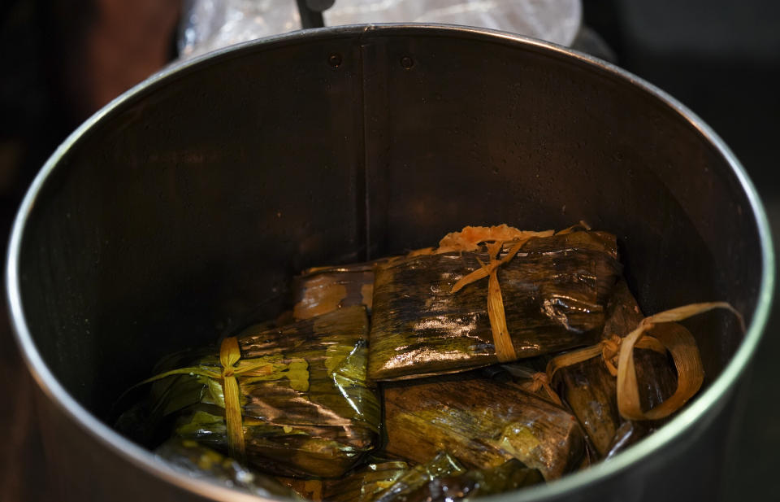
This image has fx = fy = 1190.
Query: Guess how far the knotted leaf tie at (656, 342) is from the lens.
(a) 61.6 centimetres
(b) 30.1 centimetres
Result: (a)
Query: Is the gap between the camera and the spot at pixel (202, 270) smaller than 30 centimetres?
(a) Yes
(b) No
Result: (b)
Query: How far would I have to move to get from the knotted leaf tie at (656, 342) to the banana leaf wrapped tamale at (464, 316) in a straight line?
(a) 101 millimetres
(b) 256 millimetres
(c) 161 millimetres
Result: (a)
